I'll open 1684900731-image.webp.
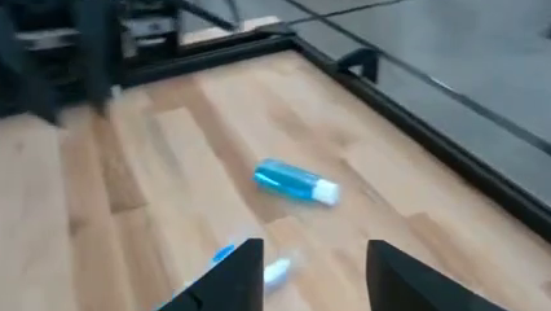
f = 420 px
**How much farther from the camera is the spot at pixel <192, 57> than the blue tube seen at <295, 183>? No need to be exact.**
11 in

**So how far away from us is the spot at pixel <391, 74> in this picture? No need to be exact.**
105 in

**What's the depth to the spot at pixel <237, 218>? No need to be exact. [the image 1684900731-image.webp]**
17 in

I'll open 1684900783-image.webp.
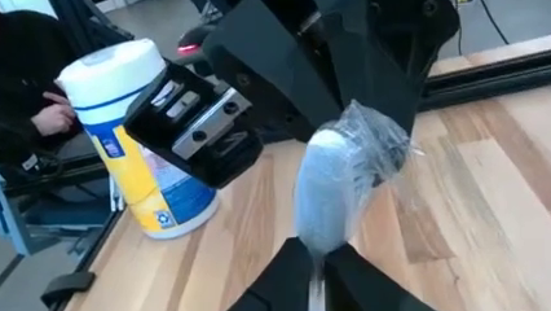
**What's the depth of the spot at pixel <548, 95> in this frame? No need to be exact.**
22 in

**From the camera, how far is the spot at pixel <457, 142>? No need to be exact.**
20 in

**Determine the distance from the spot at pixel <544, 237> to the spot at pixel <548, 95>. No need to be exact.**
11 in

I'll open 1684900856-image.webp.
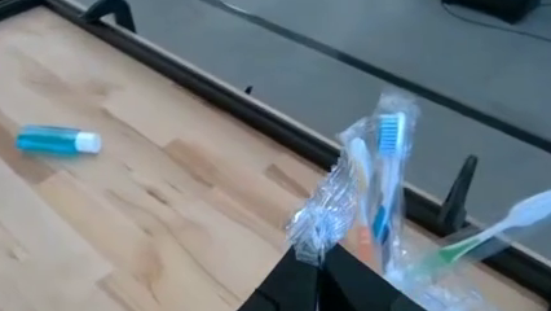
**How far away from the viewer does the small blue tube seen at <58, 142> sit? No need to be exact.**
19 in

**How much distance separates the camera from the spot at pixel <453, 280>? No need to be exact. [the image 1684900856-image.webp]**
15 in

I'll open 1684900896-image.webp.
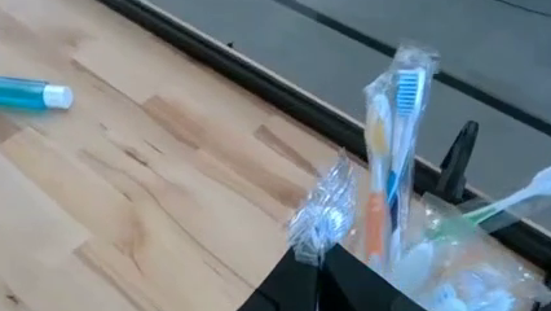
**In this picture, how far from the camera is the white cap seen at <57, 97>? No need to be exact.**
17 in

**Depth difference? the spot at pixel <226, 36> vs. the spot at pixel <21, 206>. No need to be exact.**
67 in

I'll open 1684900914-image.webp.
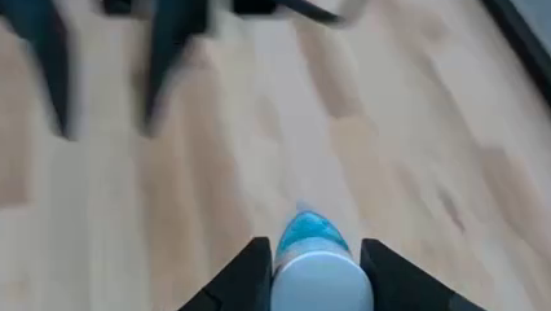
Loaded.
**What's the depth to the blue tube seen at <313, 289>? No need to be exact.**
3 in

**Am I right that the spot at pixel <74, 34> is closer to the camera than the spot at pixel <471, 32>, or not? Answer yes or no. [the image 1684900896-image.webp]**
yes

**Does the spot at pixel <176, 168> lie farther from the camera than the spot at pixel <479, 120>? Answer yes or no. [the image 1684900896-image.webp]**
no

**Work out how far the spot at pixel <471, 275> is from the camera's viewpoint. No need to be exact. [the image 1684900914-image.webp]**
13 in

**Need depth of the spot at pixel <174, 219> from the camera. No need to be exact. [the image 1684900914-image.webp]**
13 in

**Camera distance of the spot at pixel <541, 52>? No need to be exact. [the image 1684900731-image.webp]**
111 in

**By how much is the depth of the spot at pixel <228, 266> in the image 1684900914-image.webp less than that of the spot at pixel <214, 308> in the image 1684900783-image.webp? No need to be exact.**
12 in

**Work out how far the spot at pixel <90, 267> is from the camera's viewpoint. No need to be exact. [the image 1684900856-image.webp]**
15 in

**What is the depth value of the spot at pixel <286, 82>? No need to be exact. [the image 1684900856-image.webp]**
83 in

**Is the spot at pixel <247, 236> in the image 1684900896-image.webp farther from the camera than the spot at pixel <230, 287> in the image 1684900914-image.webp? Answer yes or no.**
yes

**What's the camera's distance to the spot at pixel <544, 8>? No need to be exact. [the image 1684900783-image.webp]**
130 in

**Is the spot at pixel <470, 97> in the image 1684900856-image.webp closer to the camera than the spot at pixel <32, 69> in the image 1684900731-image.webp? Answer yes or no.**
no

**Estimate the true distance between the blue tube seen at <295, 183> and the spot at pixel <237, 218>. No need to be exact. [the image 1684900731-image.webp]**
3 in

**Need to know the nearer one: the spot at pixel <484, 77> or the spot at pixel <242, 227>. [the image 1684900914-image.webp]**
the spot at pixel <242, 227>

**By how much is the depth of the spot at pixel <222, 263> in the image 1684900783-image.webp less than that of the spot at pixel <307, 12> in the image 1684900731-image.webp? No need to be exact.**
124 in

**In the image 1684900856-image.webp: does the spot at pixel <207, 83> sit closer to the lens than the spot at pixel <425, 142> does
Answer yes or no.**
yes

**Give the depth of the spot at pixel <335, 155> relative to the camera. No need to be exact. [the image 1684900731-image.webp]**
20 in

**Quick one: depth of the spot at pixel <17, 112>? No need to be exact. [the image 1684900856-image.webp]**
21 in

